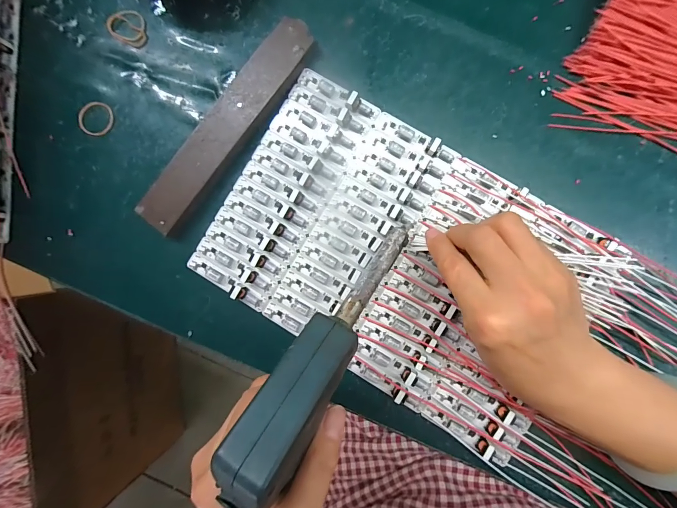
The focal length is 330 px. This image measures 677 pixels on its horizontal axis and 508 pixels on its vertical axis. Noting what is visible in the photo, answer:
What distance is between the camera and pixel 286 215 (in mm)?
263

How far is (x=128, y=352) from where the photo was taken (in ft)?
2.574

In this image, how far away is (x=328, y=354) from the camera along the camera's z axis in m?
0.162

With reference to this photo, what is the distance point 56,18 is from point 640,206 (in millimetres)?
507

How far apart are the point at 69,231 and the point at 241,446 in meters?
0.260

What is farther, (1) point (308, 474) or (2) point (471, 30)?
(2) point (471, 30)

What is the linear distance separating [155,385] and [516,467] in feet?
2.834

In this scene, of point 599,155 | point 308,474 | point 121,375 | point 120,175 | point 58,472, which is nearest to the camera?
point 308,474

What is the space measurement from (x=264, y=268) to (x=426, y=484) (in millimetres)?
253

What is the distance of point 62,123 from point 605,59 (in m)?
0.440

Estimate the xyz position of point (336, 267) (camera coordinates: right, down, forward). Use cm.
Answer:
(-0.1, 1.1, 26.8)

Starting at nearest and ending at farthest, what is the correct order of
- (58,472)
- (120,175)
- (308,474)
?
(308,474)
(120,175)
(58,472)

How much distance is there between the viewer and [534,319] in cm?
17.0

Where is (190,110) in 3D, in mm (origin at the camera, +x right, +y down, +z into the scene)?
(-123, -120, 278)

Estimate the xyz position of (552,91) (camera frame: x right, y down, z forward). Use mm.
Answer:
(171, -129, 251)

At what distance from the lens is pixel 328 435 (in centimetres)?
19.2

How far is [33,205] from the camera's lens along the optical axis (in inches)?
11.75

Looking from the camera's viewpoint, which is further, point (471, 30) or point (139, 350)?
point (139, 350)

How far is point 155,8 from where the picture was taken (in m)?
0.285

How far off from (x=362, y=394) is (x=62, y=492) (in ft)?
2.493

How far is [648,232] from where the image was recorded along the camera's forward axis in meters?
0.245

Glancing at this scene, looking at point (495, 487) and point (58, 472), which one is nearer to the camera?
point (495, 487)

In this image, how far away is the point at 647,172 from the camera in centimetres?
24.4
